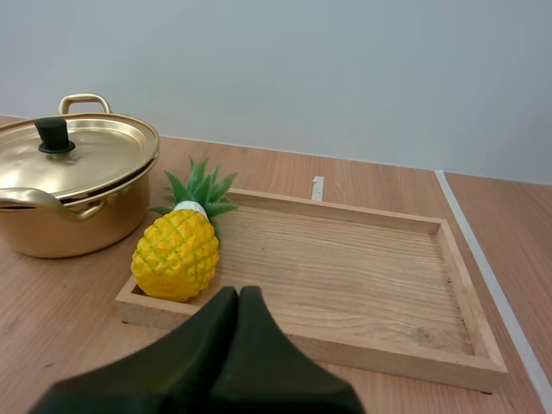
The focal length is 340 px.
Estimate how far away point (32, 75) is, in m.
0.477
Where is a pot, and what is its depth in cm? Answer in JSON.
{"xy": [75, 168], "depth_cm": 27.5}
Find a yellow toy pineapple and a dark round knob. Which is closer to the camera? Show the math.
Yellow toy pineapple: pixel (175, 258), depth ≈ 21.7 cm
Dark round knob: pixel (53, 128), depth ≈ 27.8 cm
Comparison: 21.7 < 27.8
Closer: yellow toy pineapple
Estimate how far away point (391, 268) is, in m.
0.294
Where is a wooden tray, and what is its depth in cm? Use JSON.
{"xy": [368, 288], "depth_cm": 27.5}
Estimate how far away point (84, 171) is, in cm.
27.3
